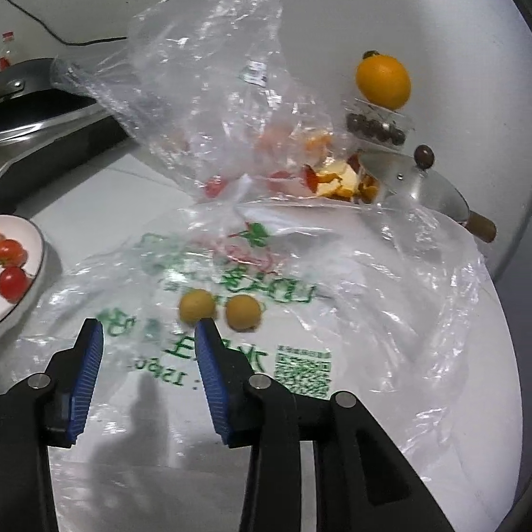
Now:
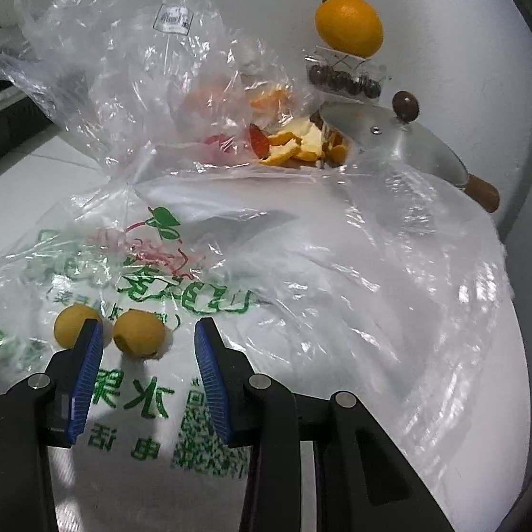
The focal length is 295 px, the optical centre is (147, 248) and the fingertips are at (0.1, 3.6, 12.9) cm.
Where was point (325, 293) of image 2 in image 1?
[365, 288]
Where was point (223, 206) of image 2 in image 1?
[299, 225]
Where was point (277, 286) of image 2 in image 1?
[333, 283]
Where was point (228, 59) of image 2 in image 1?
[293, 111]
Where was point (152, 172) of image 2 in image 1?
[247, 196]
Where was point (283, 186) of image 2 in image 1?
[340, 214]
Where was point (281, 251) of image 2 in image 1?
[336, 259]
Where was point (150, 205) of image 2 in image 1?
[248, 221]
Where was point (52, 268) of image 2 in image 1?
[160, 264]
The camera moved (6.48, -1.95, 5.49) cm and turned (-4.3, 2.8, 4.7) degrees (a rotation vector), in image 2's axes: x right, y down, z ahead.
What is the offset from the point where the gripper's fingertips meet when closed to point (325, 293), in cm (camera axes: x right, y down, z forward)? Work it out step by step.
Match in image 1: (365, 288)
Lens distortion: significant, but it mostly cancels in the depth
With the camera's turn undone = (365, 288) rotated by (4.3, -2.8, -4.7) degrees = (344, 248)
Parallax in y = 248 − 293 = -45 px
Pixels from centre = 248 − 248 = 0 px
Depth = (focal length × move down − pixels from centre × move ahead) ÷ parallax = (295 × (-1.95) − 0 × 5.49) ÷ (-45) = (-575.25 − 0) ÷ (-45) = -575.25 ÷ (-45) = 12.8 cm
Right of the camera ≈ 9.0 cm
Down from the camera ≈ 2.3 cm
From the fingertips = (right, down, depth) − fingertips = (9.0, 2.3, 12.8) − (0.1, 3.6, 12.9) = (8.9, -1.3, -0.1) cm
Would the fingertips close on that exact spot? no
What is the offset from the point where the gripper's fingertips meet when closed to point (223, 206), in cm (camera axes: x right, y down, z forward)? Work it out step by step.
Match in image 1: (299, 225)
Lens distortion: too large to triangulate
Estimated depth ≈ 15.8 cm
Right of the camera = (x − centre x) × depth ÷ focal length = (223 − 147) × 15.8 ÷ 295 = 4.1 cm
Down from the camera = (y − centre y) × depth ÷ focal length = (206 − 248) × 15.8 ÷ 295 = -2.2 cm
From the fingertips = (right, down, depth) − fingertips = (4.1, -2.2, 15.8) − (0.1, 3.6, 12.9) = (4.0, -5.8, 2.9) cm
Would the fingertips close on that exact spot? no
